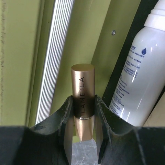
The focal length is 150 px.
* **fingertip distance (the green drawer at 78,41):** 57 millimeters
